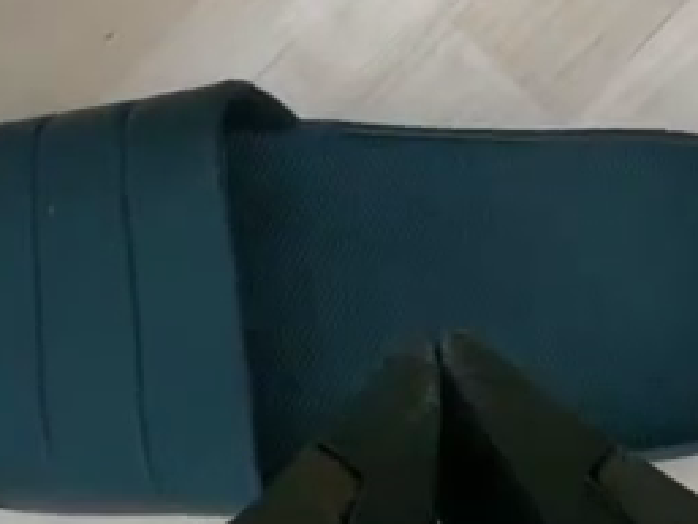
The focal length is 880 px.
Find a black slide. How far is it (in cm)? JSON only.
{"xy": [115, 286], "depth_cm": 16.9}
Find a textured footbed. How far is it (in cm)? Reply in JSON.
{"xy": [609, 248], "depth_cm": 19.5}
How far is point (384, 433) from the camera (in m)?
0.076
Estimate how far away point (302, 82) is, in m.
0.235
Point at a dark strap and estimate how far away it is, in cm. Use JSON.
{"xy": [96, 340], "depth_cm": 17.0}
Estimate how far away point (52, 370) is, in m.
0.173
